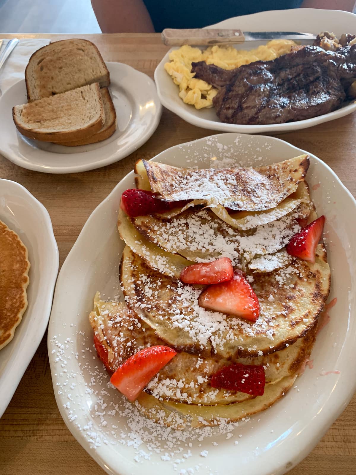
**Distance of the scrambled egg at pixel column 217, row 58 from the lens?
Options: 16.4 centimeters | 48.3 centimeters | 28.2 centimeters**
48.3 centimeters

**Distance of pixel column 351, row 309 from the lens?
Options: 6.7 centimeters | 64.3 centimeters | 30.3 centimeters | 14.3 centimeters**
30.3 centimeters

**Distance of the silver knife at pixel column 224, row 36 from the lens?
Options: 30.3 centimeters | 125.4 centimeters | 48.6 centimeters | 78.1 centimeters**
48.6 centimeters

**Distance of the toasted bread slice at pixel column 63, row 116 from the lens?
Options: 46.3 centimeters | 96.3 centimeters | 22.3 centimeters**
46.3 centimeters

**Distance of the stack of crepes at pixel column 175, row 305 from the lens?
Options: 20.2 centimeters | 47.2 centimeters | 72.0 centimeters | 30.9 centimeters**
30.9 centimeters

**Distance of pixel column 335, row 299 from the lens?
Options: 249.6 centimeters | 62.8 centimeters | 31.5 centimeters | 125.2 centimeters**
31.5 centimeters

